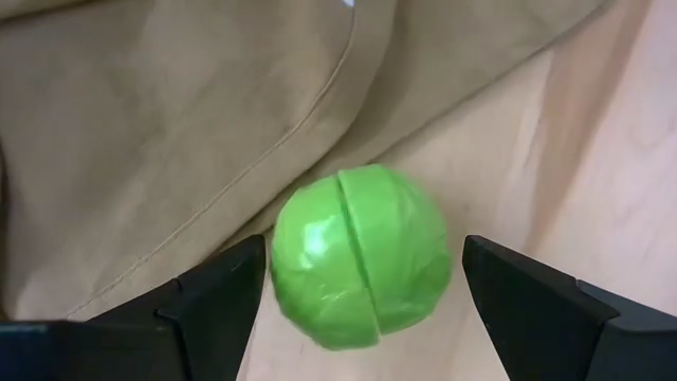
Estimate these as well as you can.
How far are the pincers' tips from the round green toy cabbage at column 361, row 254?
2.4 centimeters
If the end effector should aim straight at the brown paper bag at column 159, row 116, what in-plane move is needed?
left by 6.7 centimeters and up by 4.1 centimeters
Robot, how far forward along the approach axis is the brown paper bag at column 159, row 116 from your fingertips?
1.2 centimeters
